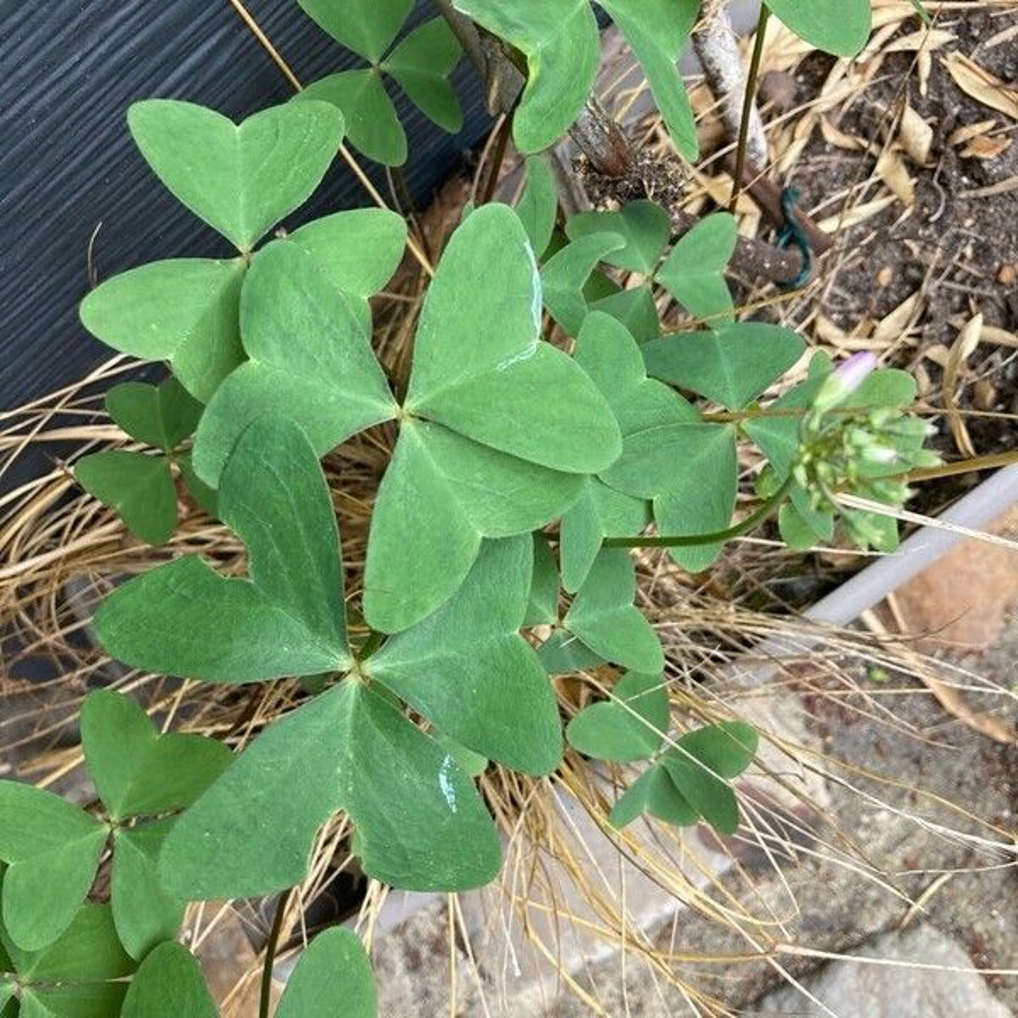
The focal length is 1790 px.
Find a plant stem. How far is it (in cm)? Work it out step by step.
Location: (710, 536)
Edge pixels: (606, 547), (788, 492)
Size in pixels = sqrt((788 - 606)**2 + (547 - 492)**2) = 190 px
True size ~ 3.8 cm
Depth = focal length * true size / size in pixels = 1790 * 3.8 / 190 = 35.8 cm
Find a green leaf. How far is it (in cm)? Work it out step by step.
Location: (484, 409)
Edge pixels: (419, 620), (518, 219)
Size in pixels = sqrt((518 - 419)**2 + (620 - 219)**2) = 413 px
True size ~ 8.4 cm
Depth = focal length * true size / size in pixels = 1790 * 8.4 / 413 = 36.4 cm
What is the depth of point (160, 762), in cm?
41.5
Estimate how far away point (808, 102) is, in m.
0.558
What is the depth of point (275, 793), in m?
0.363
